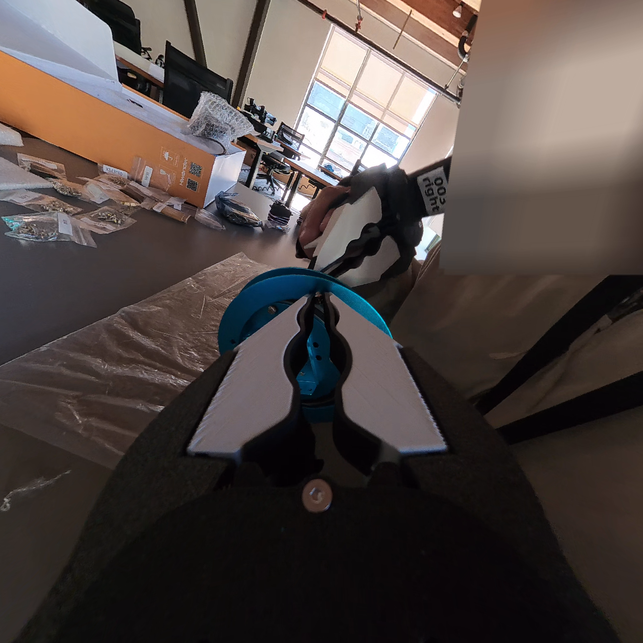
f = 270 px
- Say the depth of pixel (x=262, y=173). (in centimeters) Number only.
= 450
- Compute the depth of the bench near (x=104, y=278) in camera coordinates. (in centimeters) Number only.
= 24
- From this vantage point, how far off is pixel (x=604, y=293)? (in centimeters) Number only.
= 19
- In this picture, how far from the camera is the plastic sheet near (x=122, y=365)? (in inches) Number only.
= 7
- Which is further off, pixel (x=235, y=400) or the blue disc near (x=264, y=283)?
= blue disc near (x=264, y=283)
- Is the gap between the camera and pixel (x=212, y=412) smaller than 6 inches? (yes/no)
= Yes.
